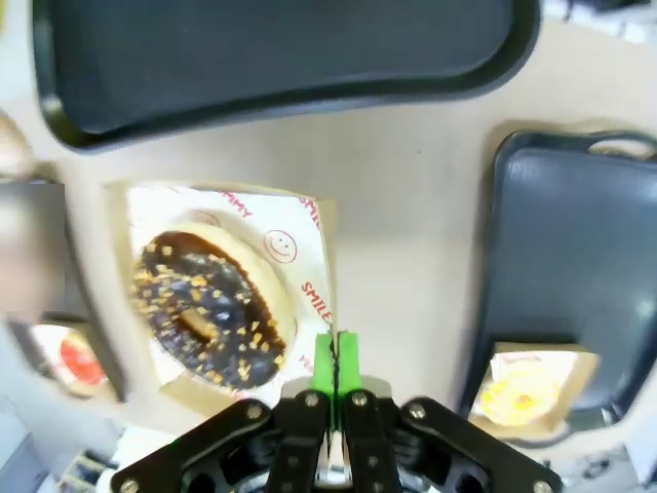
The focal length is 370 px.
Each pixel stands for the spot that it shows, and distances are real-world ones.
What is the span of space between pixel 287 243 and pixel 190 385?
112 mm

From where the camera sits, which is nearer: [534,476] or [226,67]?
[534,476]

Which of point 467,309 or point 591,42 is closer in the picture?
point 591,42

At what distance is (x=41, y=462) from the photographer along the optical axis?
309.1cm

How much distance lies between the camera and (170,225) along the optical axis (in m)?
0.151

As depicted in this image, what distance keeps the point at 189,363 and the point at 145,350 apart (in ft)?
1.212

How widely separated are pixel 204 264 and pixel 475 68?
0.881 feet

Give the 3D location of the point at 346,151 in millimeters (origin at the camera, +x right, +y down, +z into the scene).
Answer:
(15, -93, 322)

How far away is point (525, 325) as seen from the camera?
1.202 ft

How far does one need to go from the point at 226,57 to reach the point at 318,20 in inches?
3.55

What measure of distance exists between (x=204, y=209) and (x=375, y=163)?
0.210 meters

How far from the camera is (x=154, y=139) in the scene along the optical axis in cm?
33.6

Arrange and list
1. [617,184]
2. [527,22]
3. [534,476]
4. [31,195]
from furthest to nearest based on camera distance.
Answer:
[31,195], [617,184], [527,22], [534,476]

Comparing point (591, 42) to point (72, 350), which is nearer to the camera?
point (591, 42)

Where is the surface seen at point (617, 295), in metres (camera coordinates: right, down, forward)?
(0.329, 0.044, 0.334)

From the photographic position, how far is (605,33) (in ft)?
0.751

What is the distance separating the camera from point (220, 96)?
31.3cm

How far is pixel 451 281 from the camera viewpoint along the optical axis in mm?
363

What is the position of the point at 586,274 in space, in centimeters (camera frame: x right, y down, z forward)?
(27.2, 1.9, 32.9)

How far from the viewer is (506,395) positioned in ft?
1.211

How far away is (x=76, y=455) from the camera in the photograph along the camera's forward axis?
262.1 centimetres

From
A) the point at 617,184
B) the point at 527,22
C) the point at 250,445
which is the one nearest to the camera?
the point at 250,445

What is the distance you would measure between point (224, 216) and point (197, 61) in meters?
0.243
